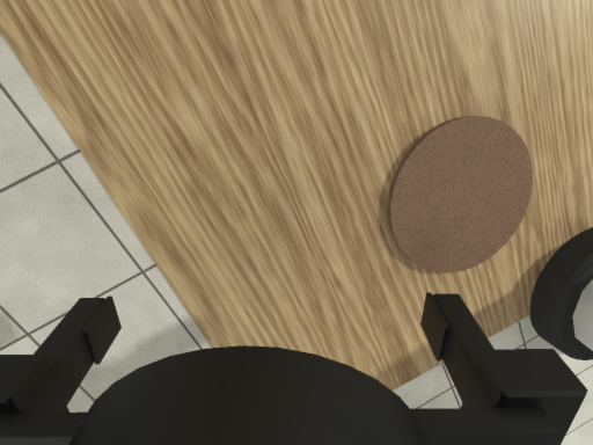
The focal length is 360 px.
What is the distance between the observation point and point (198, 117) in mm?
154

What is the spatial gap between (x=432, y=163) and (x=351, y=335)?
10.5cm

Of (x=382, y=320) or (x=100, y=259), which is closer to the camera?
(x=100, y=259)

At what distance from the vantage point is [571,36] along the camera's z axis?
18.4cm

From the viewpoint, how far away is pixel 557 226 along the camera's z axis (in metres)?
0.221

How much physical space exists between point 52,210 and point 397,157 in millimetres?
159

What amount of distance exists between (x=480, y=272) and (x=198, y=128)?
0.180 metres

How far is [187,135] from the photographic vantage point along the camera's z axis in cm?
15.5

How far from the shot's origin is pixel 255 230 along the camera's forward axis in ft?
0.578

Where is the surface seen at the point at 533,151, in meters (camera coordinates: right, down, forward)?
(0.131, -0.039, 0.200)

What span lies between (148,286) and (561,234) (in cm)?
24.1

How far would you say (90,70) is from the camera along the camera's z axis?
140 millimetres

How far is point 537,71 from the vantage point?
0.608 feet

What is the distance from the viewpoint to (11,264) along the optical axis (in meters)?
0.155

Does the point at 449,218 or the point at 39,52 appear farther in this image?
the point at 449,218

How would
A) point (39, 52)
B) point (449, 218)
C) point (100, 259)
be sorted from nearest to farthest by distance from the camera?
point (39, 52) < point (100, 259) < point (449, 218)

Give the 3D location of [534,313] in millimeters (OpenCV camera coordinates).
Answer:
(155, 59, 235)

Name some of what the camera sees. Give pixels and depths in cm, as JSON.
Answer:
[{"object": "coaster", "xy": [460, 194], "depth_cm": 19.3}]
